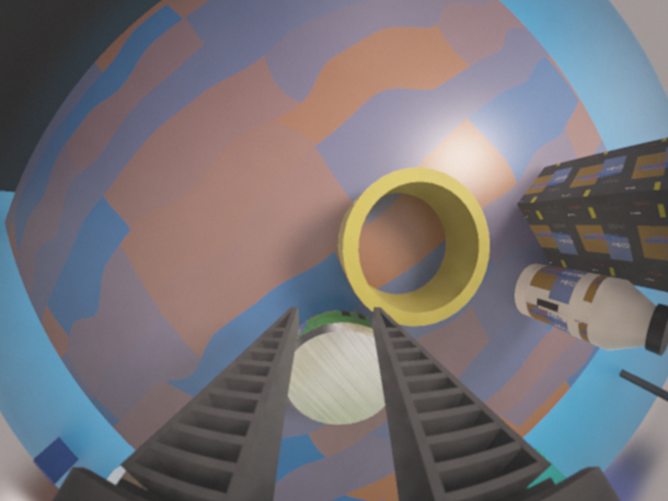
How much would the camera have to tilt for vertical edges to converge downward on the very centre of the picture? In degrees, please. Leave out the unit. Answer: 5
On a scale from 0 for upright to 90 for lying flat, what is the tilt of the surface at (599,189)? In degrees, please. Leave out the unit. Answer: 0
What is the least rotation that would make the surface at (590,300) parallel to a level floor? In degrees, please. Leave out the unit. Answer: 89
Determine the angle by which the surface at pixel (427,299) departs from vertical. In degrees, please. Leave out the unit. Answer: 0
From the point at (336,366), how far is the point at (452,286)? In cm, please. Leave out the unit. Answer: 9.2
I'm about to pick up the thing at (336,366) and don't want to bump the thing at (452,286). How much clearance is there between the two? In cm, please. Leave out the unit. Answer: 1.2
